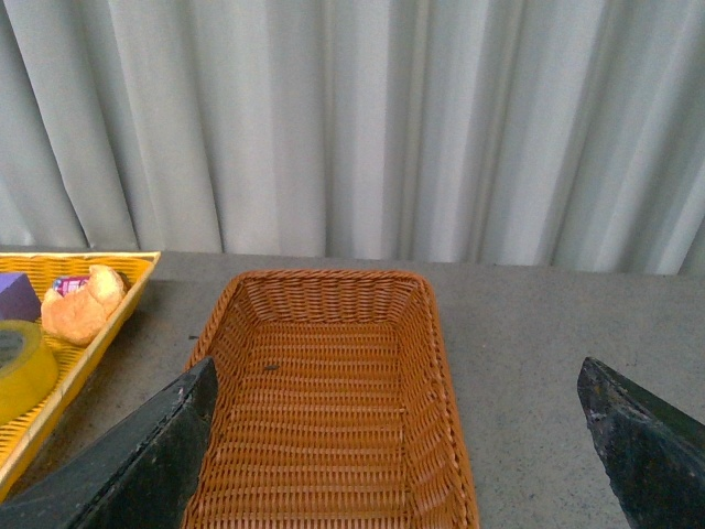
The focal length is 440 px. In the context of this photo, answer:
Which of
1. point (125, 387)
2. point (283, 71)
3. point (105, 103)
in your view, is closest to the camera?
point (125, 387)

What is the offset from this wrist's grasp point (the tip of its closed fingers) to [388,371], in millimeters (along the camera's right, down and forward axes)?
(30, 88, 374)

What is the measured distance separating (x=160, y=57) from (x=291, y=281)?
13.02 inches

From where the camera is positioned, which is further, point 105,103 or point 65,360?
point 105,103

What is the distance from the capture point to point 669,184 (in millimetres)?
642

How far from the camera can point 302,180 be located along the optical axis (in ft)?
2.14

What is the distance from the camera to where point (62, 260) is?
589 mm

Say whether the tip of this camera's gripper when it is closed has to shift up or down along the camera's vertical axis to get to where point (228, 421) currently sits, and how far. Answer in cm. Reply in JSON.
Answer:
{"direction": "down", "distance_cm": 12.2}

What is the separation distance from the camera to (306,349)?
0.50 m

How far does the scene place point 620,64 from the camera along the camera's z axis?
58.1 centimetres

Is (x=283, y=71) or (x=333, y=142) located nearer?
(x=283, y=71)

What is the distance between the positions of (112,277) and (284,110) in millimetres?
306

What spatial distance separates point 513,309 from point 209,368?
56.4 centimetres

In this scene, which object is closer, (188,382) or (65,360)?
(188,382)

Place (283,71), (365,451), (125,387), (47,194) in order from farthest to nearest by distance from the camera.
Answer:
1. (47,194)
2. (283,71)
3. (125,387)
4. (365,451)

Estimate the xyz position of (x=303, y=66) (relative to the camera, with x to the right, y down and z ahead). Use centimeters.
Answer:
(-6.5, -26.5, 57.0)

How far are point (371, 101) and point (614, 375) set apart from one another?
0.57 meters

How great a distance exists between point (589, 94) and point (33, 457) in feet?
2.48

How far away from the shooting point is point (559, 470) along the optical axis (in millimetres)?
387

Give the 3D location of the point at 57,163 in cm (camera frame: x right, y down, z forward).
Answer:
(-43.5, -15.6, 64.0)

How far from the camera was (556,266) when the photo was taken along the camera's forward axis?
74.7 cm

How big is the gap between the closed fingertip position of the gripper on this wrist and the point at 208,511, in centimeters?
31.4

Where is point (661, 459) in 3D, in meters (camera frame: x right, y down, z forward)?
(0.052, 0.032, 0.074)

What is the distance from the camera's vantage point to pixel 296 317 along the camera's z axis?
55.1 cm

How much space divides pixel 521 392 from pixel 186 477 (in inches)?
17.52

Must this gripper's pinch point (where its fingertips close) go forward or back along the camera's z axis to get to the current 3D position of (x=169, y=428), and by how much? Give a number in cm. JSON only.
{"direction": "back", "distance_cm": 2.1}

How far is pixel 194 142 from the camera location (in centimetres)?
62.7
